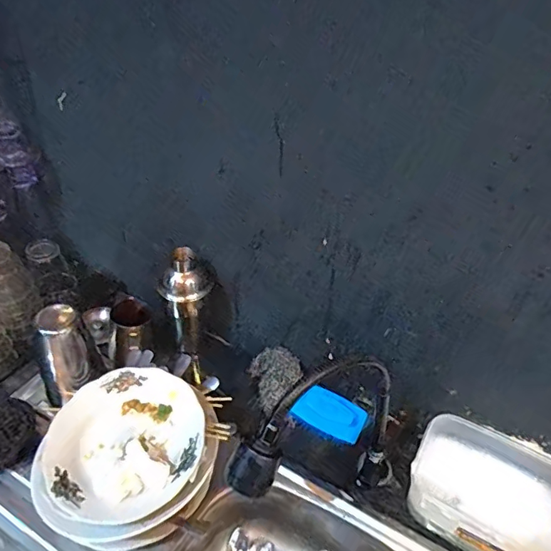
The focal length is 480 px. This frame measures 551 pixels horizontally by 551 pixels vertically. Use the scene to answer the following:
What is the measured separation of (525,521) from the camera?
618 millimetres

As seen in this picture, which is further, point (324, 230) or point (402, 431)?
point (402, 431)

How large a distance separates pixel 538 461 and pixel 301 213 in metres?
0.458

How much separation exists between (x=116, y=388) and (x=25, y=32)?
54.8 centimetres

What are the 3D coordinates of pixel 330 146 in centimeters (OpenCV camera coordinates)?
(6.6, -15.4, 57.2)

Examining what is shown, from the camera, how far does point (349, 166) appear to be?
0.574 metres

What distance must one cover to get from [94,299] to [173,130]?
34.8cm

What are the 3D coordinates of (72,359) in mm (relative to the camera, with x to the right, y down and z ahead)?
(-283, 117, 671)

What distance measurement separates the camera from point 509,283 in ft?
1.707

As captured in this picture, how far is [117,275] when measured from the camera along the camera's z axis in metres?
0.936

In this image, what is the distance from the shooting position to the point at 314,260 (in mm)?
664

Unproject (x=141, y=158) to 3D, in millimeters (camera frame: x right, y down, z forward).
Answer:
(-238, -207, 851)

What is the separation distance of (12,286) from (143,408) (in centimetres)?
29.1

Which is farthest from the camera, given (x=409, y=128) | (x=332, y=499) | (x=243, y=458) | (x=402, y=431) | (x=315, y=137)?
(x=402, y=431)

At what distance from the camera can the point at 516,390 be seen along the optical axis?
605mm

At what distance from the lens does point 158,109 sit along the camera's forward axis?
2.618 feet

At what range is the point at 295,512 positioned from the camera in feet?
2.379

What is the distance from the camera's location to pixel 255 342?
0.781 metres

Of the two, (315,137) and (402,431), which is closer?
(315,137)

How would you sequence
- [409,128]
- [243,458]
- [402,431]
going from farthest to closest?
1. [402,431]
2. [409,128]
3. [243,458]

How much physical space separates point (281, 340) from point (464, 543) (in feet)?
1.190

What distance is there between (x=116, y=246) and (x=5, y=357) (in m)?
0.271

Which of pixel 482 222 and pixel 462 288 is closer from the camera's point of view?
pixel 482 222
